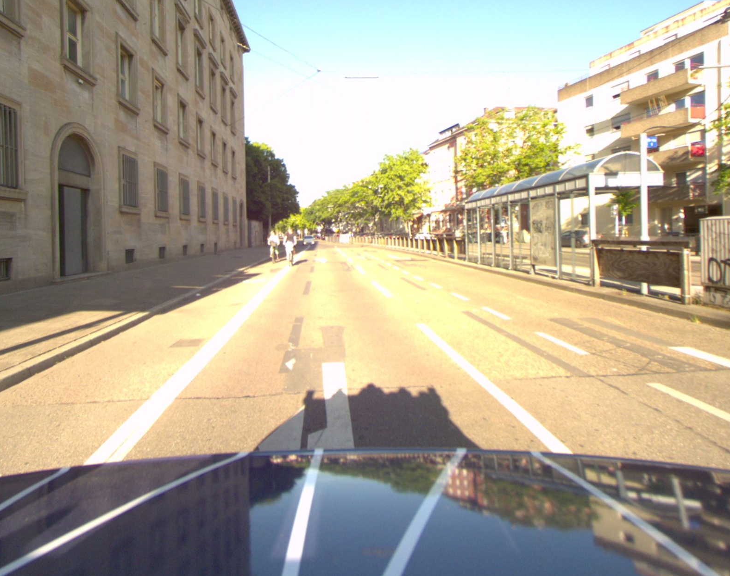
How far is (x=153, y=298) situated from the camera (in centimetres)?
1030

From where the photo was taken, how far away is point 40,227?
10.1 metres

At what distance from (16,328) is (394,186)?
59.1 m

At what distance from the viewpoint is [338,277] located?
51.0ft

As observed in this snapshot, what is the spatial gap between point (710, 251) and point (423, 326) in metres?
4.59

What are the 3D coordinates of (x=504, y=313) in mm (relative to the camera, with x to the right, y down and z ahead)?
(2590, 445, 8543)

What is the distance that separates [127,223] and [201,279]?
12.7 ft

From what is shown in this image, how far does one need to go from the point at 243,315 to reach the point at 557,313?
6.14 m

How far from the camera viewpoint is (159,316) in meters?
8.54

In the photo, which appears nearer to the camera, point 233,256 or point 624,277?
point 624,277

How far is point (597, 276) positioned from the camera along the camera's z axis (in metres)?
10.0

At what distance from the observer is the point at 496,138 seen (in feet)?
143

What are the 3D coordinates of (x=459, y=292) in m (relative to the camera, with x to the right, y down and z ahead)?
(2.34, 0.07, 11.32)

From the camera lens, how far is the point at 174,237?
2003 centimetres

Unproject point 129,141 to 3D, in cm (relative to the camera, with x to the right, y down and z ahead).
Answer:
(-920, -564, 1493)

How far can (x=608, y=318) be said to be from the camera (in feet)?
26.6

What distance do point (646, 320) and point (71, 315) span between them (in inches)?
415

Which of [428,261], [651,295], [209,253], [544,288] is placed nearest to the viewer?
[651,295]

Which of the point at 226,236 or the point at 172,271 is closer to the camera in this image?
the point at 172,271

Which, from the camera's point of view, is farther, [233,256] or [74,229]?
[233,256]

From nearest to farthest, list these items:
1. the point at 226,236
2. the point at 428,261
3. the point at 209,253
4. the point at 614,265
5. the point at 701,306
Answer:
the point at 701,306
the point at 614,265
the point at 428,261
the point at 209,253
the point at 226,236

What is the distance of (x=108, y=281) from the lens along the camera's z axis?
12.9 meters

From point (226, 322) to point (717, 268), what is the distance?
26.9ft
